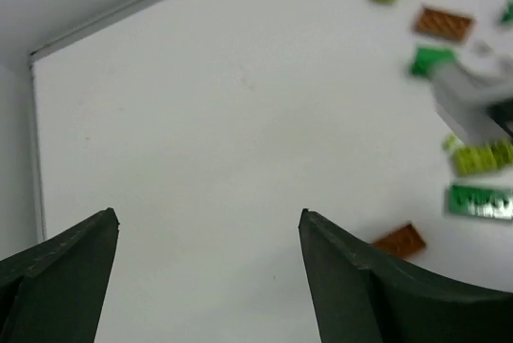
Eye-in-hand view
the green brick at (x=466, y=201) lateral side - right
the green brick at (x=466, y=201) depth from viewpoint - 38.7cm
